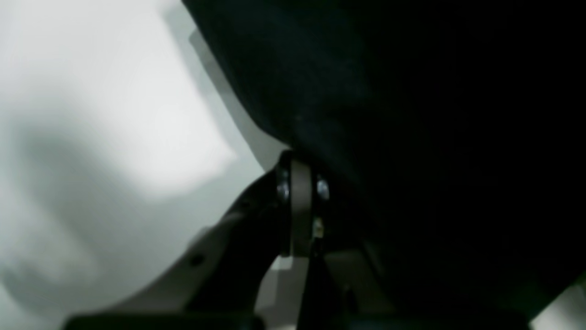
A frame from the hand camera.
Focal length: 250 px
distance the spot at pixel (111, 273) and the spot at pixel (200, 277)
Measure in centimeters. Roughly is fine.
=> 11 centimeters
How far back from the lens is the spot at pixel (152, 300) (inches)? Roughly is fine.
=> 2 inches
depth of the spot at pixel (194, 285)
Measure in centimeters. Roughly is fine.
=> 6 centimeters
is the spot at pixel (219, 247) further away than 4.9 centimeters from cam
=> Yep
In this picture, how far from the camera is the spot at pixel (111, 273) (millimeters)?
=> 135 millimeters
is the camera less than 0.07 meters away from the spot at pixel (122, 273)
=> Nope
